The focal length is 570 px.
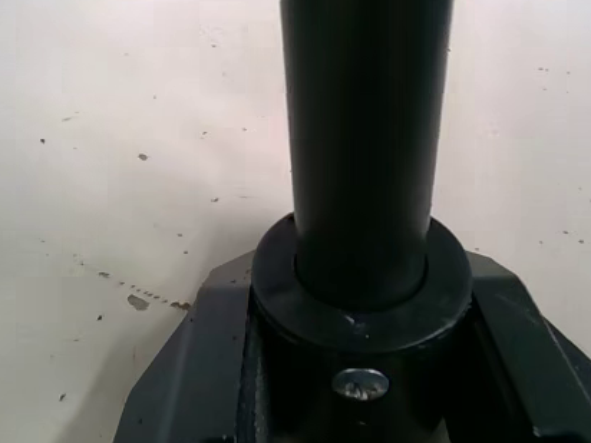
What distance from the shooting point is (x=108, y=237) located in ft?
0.383

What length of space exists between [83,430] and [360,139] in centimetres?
6.7

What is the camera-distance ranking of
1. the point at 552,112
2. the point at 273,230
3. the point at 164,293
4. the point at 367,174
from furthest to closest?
the point at 552,112 > the point at 164,293 > the point at 273,230 > the point at 367,174

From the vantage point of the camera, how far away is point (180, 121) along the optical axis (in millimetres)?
142

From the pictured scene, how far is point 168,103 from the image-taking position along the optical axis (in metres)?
0.146

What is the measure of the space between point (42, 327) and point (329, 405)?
0.194ft

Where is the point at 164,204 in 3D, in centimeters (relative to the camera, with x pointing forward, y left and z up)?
(12.3, 2.9, 0.4)

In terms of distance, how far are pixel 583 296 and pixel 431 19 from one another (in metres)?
0.083

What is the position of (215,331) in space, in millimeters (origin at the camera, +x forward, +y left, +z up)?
(68, 10, -13)

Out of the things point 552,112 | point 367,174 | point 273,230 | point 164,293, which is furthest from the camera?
point 552,112

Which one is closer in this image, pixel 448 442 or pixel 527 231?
pixel 448 442

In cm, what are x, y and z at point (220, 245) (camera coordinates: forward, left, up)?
(11.7, 1.6, -0.5)

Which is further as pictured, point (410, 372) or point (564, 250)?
point (564, 250)

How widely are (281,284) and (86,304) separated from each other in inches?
1.99

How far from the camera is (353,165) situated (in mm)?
60

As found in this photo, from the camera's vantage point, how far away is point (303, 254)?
7.1cm

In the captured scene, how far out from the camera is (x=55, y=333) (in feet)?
0.334

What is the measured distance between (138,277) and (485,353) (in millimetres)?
69

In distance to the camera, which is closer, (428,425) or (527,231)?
(428,425)

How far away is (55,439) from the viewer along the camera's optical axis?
89mm

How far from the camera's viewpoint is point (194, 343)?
0.067 metres

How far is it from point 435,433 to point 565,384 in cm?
3.3

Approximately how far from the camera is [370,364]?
0.217 ft
